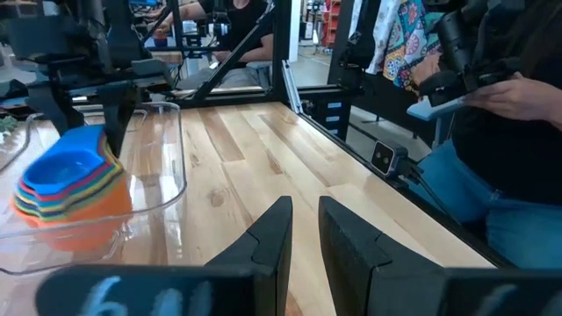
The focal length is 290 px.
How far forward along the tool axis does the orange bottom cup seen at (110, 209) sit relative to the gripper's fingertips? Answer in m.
0.124 m
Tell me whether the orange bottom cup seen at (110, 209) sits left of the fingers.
yes
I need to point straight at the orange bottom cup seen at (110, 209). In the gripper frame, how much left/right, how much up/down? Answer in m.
left by 0.164 m, down by 0.071 m
